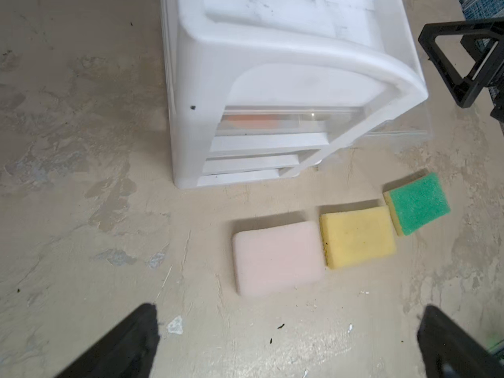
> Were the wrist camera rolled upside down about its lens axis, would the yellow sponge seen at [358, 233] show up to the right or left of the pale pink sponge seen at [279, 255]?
Left.
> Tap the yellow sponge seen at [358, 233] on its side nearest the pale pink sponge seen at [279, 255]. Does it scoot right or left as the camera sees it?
Right.
